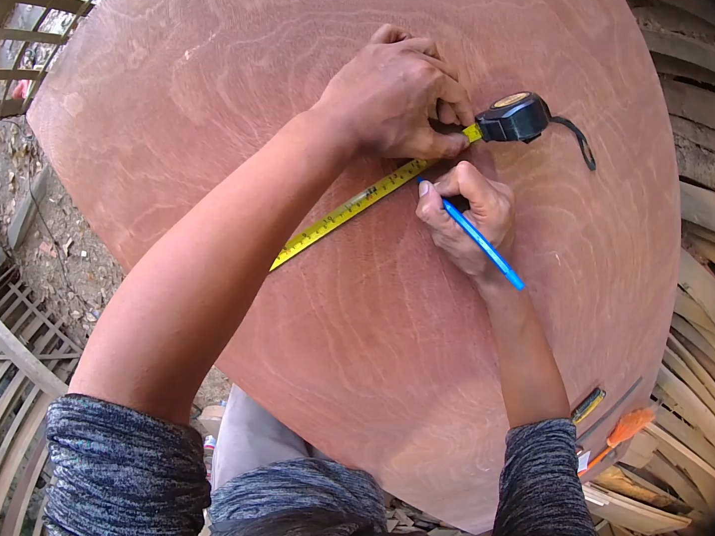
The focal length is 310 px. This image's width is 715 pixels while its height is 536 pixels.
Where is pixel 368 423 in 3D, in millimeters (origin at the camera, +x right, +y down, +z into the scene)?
(23, 249, 447)

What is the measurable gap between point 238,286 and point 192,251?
33 mm

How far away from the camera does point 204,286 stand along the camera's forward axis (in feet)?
0.464

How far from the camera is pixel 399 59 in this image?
0.632 ft

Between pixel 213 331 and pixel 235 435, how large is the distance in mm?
452

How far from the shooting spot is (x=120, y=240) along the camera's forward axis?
0.932ft

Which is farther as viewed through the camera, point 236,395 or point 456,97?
point 236,395

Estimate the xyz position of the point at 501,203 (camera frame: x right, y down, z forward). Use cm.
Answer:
(11.6, -5.0, 22.2)

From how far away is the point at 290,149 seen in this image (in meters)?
0.189

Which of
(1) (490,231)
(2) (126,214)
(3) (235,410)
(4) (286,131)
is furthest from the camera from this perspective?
(3) (235,410)

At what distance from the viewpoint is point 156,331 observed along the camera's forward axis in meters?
0.121

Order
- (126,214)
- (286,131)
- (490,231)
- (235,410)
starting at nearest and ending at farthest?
1. (286,131)
2. (490,231)
3. (126,214)
4. (235,410)

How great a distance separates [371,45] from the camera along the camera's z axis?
0.207m

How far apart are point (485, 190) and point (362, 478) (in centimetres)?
56.0

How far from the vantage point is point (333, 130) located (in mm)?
201

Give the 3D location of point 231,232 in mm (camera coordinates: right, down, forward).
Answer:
(-67, -19, 154)

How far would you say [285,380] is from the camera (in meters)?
0.394

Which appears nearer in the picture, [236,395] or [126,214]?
[126,214]

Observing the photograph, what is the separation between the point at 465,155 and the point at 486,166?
0.028 meters

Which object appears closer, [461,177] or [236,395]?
[461,177]

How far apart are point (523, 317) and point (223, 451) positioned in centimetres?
54.6

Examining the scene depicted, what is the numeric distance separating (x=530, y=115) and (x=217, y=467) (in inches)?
27.31

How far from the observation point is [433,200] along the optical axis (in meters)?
0.253
